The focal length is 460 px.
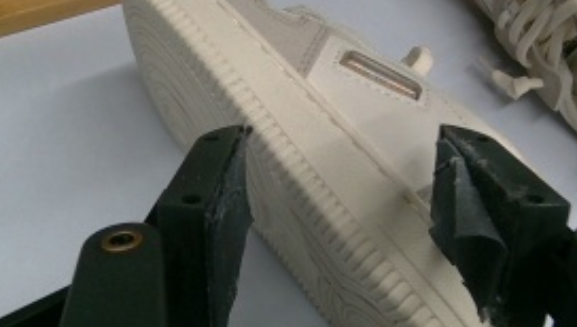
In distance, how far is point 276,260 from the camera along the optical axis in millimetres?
167

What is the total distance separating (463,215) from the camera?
80mm

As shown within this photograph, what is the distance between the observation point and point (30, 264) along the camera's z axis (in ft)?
0.509

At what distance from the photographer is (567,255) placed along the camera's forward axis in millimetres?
70

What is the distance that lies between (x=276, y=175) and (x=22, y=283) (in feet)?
0.331

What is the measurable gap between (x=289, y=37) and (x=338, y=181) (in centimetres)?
6.1

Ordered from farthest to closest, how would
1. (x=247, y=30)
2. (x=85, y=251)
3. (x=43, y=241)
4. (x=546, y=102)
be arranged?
(x=546, y=102) → (x=43, y=241) → (x=247, y=30) → (x=85, y=251)

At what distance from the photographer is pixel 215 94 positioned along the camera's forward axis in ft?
0.406

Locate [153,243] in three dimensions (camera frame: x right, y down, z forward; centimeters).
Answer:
(-2.0, 1.2, 6.9)

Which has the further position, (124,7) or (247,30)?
(124,7)

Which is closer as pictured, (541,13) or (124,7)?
(124,7)

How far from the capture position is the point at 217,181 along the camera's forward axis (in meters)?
0.078

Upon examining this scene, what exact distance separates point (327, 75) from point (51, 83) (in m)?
0.131

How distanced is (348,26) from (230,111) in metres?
0.149

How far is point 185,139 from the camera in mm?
177

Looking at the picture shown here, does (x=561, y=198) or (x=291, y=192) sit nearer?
(x=561, y=198)

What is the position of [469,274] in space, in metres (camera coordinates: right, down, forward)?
(0.031, 0.019, 0.079)

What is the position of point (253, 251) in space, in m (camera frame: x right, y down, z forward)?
(-0.012, 0.031, 0.167)

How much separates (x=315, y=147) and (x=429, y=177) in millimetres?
30

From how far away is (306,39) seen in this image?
146mm

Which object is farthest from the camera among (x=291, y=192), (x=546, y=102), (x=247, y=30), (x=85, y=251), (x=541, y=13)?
(x=546, y=102)

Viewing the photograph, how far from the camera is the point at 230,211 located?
8.4 centimetres

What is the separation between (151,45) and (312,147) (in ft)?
0.290
